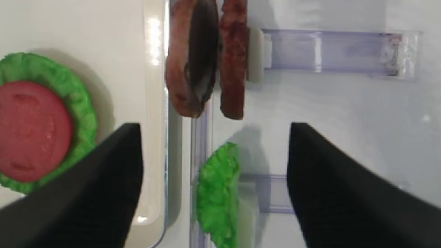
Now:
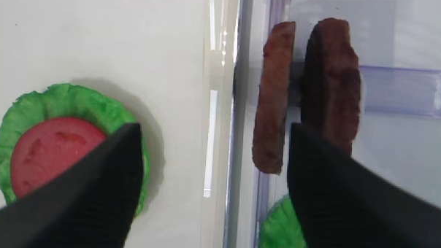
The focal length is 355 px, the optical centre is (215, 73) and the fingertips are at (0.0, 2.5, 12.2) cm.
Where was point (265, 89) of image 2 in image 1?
[172, 42]
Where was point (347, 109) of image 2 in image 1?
[235, 54]
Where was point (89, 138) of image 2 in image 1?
[42, 99]
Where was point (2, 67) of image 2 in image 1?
out of view
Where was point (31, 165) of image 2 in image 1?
out of view
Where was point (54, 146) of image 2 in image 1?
[12, 107]
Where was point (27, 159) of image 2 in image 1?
out of view
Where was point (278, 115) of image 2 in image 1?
[181, 62]
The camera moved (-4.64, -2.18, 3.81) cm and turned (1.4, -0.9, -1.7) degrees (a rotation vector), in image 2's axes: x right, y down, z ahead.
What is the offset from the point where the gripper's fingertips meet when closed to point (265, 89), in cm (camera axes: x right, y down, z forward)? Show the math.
In image 1: (172, 42)
Lens distortion: small
Corrected for the turn = (172, 42) rotated by (-1.4, 0.9, 1.7) degrees = (179, 50)
Parallax in x = 179 − 265 = -86 px
Pixels from centre = 179 − 215 = -36 px
Depth = (focal length × move right − pixels from centre × move ahead) / parallax = (355 × (-4.64) − (-36) × 3.81) / (-86) = (-1647.2 − (-137.16)) / (-86) = -1510.04 / (-86) = 17.6 cm
Right of the camera = (x − centre x) × depth / focal length = (265 − 215) × 17.6 / 355 = 2.5 cm
Down from the camera = (y − centre y) × depth / focal length = (89 − 73) × 17.6 / 355 = 0.8 cm
From the fingertips = (right, down, depth) − fingertips = (2.5, 0.8, 17.6) − (0.0, 2.5, 12.2) = (2.5, -1.7, 5.4) cm
Would the fingertips close on that exact spot? no
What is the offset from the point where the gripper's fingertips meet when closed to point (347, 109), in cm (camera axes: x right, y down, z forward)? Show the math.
In image 1: (235, 54)
Lens distortion: small
Corrected for the turn = (235, 54) rotated by (-1.4, 0.9, 1.7) degrees = (241, 63)
Parallax in x = 241 − 347 = -106 px
Pixels from centre = 241 − 215 = 26 px
Depth = (focal length × move right − pixels from centre × move ahead) / parallax = (355 × (-4.64) − 26 × 3.81) / (-106) = (-1647.2 − 99.06) / (-106) = -1746.26 / (-106) = 16.5 cm
Right of the camera = (x − centre x) × depth / focal length = (347 − 215) × 16.5 / 355 = 6.1 cm
Down from the camera = (y − centre y) × depth / focal length = (109 − 73) × 16.5 / 355 = 1.7 cm
From the fingertips = (right, down, depth) − fingertips = (6.1, 1.7, 16.5) − (0.0, 2.5, 12.2) = (6.1, -0.8, 4.3) cm
Would the fingertips close on that exact spot? no
